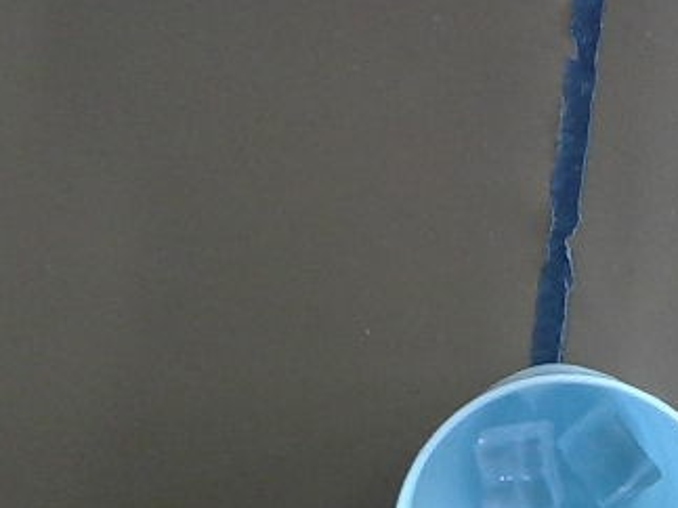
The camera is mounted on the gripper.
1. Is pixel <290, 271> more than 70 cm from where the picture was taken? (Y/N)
N
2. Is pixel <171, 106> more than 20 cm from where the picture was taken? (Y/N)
Y
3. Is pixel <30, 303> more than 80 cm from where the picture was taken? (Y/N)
N
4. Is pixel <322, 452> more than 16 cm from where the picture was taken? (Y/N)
Y
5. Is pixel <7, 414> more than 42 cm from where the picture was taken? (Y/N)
N
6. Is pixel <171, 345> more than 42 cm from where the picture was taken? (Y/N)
N
